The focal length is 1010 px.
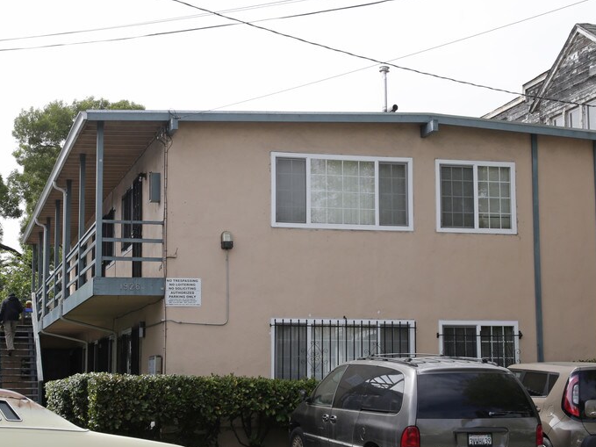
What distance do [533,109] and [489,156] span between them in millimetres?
10795

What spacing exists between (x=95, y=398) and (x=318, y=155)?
5530 millimetres

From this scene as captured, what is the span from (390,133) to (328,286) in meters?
2.91

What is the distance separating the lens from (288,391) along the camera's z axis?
15.3m

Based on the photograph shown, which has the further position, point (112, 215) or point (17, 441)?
point (112, 215)

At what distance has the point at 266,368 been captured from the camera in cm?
1629

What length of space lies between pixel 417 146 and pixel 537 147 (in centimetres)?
237

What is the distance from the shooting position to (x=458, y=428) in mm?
11107

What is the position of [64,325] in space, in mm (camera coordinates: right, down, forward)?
(-5354, 2337, 23238)

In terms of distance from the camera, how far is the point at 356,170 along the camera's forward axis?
56.7 feet

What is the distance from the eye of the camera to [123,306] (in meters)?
18.0

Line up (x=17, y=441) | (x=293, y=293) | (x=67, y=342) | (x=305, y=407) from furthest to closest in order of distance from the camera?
(x=67, y=342), (x=293, y=293), (x=305, y=407), (x=17, y=441)

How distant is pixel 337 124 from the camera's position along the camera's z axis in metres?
17.2

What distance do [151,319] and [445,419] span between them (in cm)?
721

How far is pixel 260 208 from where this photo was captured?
16627 mm

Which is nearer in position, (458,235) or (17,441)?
(17,441)

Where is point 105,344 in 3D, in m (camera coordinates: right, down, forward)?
(-4.37, 2.76, 23.00)

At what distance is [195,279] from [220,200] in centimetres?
136

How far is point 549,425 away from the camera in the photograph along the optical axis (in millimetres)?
12442

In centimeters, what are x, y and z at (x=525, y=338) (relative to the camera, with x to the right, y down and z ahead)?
(400, 202, 1762)

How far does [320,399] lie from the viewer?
44.2 ft

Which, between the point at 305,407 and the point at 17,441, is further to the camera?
the point at 305,407

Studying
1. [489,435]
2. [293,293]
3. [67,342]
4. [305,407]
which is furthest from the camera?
[67,342]
